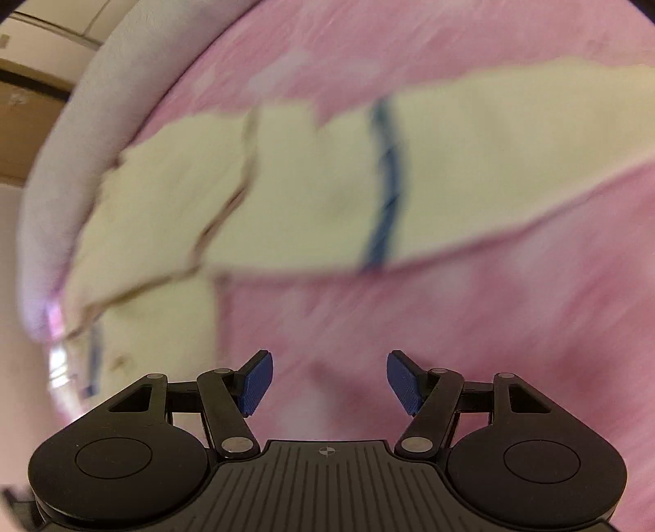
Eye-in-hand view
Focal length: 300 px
Depth to point (104, 398), please.

Around 35.1 cm

What is the direct line distance between point (527, 305) and point (210, 509)?

Around 15.3 cm

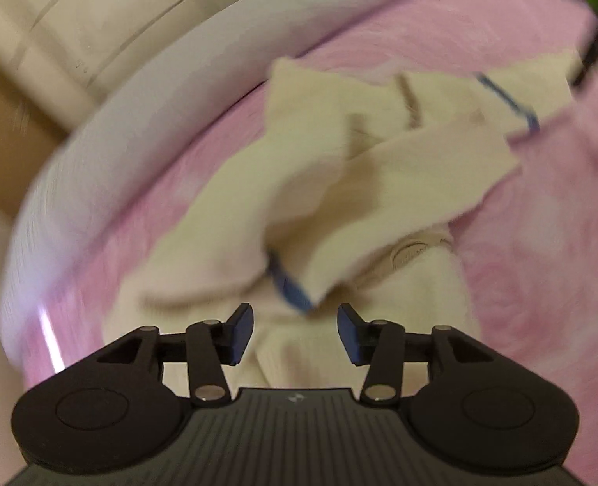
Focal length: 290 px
Depth to point (66, 127), please.

Around 117.3 cm

What is the direct line distance between point (48, 188) and point (66, 127)?

Around 117.3 cm

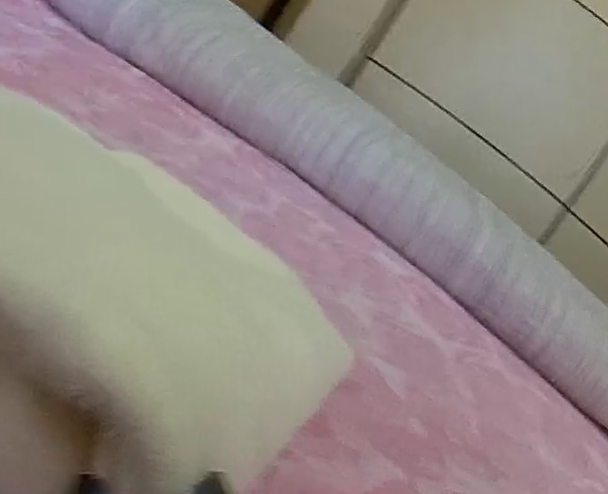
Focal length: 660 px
Depth to point (332, 123), please.

Around 91.5 cm

What is the direct line distance between point (245, 197) and point (471, 427)?

Around 31.7 cm

